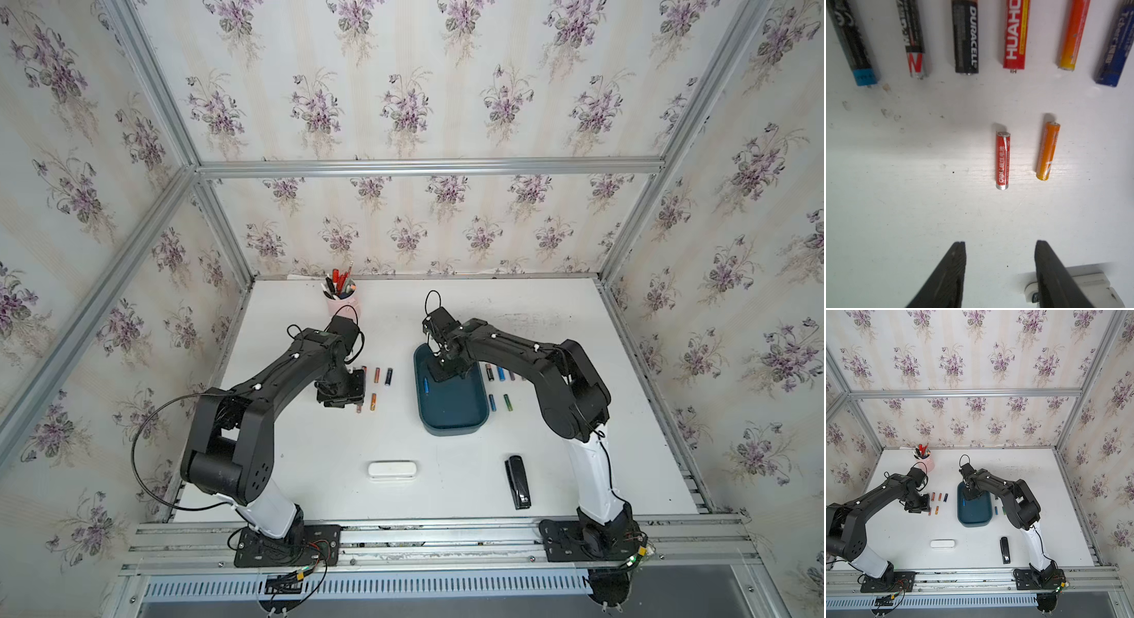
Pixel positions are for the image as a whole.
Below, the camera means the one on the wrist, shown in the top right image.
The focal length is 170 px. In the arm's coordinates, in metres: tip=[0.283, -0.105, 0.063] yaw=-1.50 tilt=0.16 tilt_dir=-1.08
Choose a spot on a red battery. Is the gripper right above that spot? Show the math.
Red battery: at (1002, 159)
Going straight down, the gripper lands at: (993, 189)
Offset right in the picture ~ 0.007 m
Offset up in the picture ~ 0.030 m
Picture right, in the arm's axes = (cos(yaw), sin(yaw)) = (cos(-1.50), sin(-1.50)) = (0.071, -0.997)
Picture up, in the arm's axes = (-sin(yaw), cos(yaw)) = (0.997, 0.071)
Move = offset right * picture right + offset up * picture up = 0.007 * (0.071, -0.997) + 0.030 * (0.997, 0.071) = (0.030, -0.005) m
Target = tip + move = (0.283, -0.105) + (0.030, -0.005) = (0.313, -0.110) m
Distance to move = sqrt(0.030**2 + (-0.005)**2) = 0.030 m
Lined up (within 0.02 m)? 0.030 >= 0.02, so no
